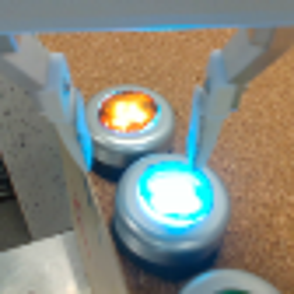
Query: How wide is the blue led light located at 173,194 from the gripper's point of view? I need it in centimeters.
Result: 4.2 cm
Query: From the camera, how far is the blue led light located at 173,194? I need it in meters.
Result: 0.206 m
